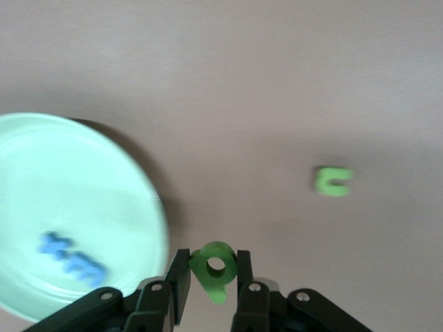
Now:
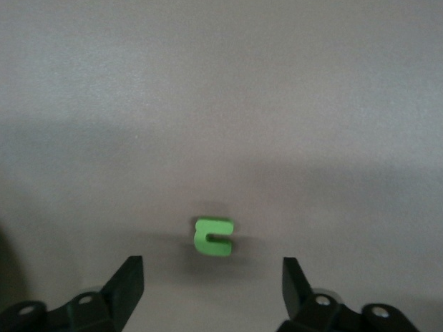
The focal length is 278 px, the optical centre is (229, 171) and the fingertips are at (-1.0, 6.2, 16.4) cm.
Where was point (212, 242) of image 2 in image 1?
[332, 185]
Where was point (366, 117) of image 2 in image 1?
out of view
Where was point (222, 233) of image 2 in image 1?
[341, 178]
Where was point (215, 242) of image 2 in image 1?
[334, 185]
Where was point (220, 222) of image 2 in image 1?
[341, 170]
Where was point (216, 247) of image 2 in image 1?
[335, 189]
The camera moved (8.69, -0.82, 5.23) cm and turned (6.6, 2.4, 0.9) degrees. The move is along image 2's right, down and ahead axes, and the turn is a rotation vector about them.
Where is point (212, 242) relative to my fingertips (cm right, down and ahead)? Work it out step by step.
Match in image 1: (332, 185)
Lens distortion: small
Corrected for the turn = (332, 185) rotated by (-6.6, -2.4, -0.9) degrees = (321, 215)
Shift in x = 321 − 212 = 109 px
Pixels from centre = 321 − 229 = 92 px
Depth = (focal length × move right − pixels from centre × move ahead) / shift = (278 × 8.69 − 92 × 5.23) / 109 = (2415.82 − 481.16) / 109 = 1934.66 / 109 = 17.7 cm
Right of the camera = (x − centre x) × depth / focal length = (212 − 229) × 17.7 / 278 = -1.1 cm
Down from the camera = (y − centre y) × depth / focal length = (242 − 171) × 17.7 / 278 = 4.5 cm
Offset = (right, down, depth) − fingertips = (-1.1, 4.5, 17.7) − (-1.0, 6.2, 16.4) = (-0.1, -1.7, 1.3) cm
Between the fingers? no
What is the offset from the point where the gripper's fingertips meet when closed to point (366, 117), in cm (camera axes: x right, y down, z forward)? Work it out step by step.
Match in image 1: out of view, so can't triangulate
Depth ≈ 17.2 cm
Right of the camera = (x − centre x) × depth / focal length = (366 − 229) × 17.2 / 278 = 8.5 cm
Down from the camera = (y − centre y) × depth / focal length = (117 − 171) × 17.2 / 278 = -3.3 cm
Offset = (right, down, depth) − fingertips = (8.5, -3.3, 17.2) − (-1.0, 6.2, 16.4) = (9.5, -9.5, 0.8) cm
Between the fingers? no
